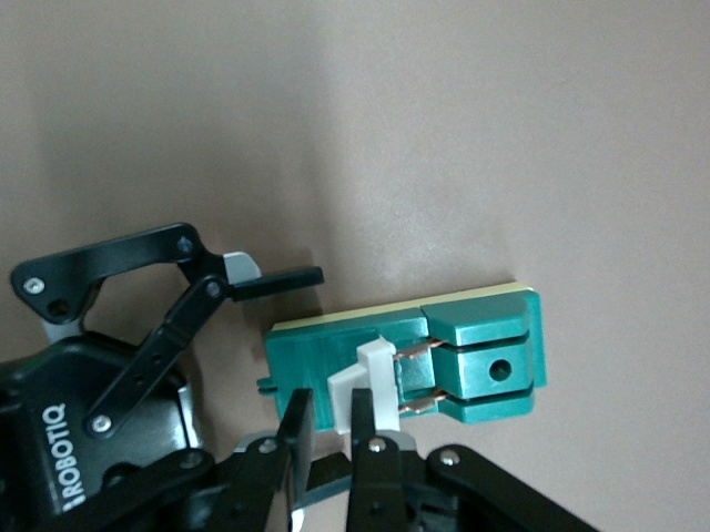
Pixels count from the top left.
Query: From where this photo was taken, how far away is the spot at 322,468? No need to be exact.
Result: 19 centimetres
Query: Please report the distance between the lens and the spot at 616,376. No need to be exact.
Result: 22 centimetres
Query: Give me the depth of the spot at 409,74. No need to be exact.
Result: 19 centimetres
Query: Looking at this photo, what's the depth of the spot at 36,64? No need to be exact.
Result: 19 centimetres
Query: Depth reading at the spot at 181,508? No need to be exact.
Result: 10 centimetres
